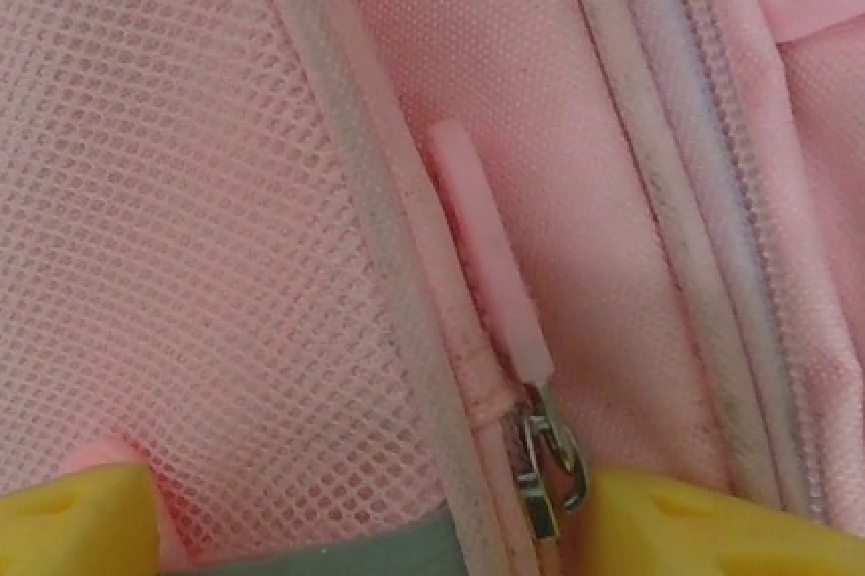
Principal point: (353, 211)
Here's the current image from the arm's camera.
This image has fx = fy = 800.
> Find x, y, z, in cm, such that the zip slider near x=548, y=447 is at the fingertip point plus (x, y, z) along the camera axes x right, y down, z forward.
(2.0, -0.8, -0.4)
